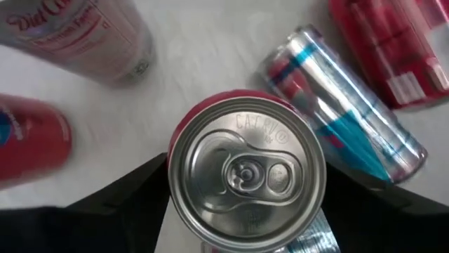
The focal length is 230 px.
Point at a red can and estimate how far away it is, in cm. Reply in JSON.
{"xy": [35, 128], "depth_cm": 14.6}
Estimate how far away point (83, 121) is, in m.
0.198
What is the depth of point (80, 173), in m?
0.198
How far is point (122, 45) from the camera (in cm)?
13.5
